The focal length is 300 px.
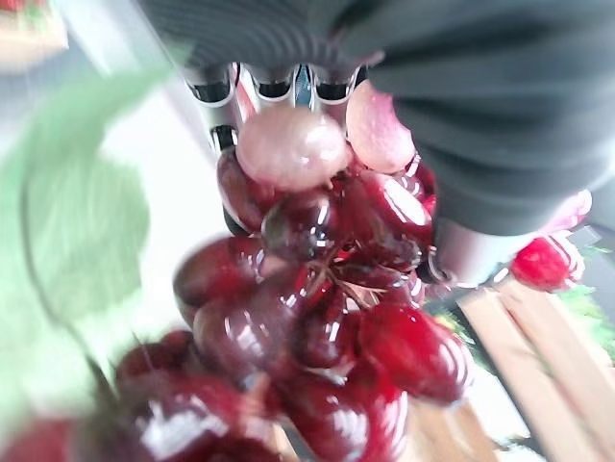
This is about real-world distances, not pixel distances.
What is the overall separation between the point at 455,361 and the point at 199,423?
0.070 metres

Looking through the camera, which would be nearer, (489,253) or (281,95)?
(489,253)

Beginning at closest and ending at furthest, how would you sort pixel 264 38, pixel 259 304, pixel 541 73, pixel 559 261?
pixel 541 73 → pixel 264 38 → pixel 259 304 → pixel 559 261

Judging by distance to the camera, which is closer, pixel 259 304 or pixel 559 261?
pixel 259 304

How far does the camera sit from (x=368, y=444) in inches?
3.40

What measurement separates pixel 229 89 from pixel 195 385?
94 millimetres

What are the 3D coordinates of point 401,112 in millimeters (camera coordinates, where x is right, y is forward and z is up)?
(17, 61, 27)

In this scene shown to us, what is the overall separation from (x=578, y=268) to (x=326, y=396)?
14.2cm

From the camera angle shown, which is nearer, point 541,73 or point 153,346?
point 541,73

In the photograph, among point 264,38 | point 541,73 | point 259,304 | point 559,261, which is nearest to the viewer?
point 541,73

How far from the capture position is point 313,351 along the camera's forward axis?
0.087m

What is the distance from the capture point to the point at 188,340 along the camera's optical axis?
8.9 centimetres

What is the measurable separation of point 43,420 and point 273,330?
7.0 cm

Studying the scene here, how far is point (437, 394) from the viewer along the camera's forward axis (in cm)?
8.6

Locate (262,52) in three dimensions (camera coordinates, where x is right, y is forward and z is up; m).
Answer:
(-0.011, 0.067, 0.043)

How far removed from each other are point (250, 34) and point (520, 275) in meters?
0.164

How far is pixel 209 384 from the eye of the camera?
3.04 inches

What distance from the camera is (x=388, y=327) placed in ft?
0.299

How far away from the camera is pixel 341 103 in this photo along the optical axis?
124 millimetres

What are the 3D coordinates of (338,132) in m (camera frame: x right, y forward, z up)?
(0.008, 0.097, 0.037)

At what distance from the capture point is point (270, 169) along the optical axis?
9.1 cm

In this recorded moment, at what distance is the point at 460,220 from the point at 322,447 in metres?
0.069

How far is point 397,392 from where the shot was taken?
9.2 centimetres
